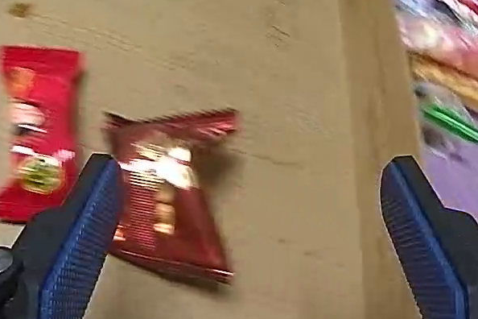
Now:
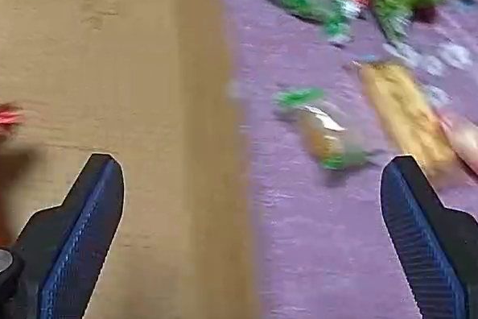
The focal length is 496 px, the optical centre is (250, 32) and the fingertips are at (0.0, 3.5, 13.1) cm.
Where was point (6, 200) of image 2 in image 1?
[209, 202]
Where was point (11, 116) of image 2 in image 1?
[232, 122]
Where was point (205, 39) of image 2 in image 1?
[381, 72]
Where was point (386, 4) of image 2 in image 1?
out of view
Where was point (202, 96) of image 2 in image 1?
[378, 124]
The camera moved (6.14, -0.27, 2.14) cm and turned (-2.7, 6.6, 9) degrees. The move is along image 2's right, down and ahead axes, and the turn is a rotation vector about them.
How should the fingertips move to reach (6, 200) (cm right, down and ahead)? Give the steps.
Match in image 1: (209, 202)
Lens distortion: too large to triangulate
Estimated depth ≈ 16.2 cm
Right of the camera ≈ -9.2 cm
Down from the camera ≈ 6.3 cm
From the fingertips = (right, down, depth) - fingertips = (-9.2, 6.3, 16.2) - (0.0, 3.5, 13.1) = (-9.2, 2.8, 3.1) cm
Between the fingers? no
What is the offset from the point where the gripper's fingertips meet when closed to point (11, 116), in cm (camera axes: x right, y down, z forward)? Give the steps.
Match in image 1: (232, 122)
Lens distortion: too large to triangulate
Estimated depth ≈ 15.6 cm
Right of the camera ≈ -8.3 cm
Down from the camera ≈ 2.9 cm
From the fingertips = (right, down, depth) - fingertips = (-8.3, 2.9, 15.6) - (0.0, 3.5, 13.1) = (-8.3, -0.6, 2.5) cm
Between the fingers? no
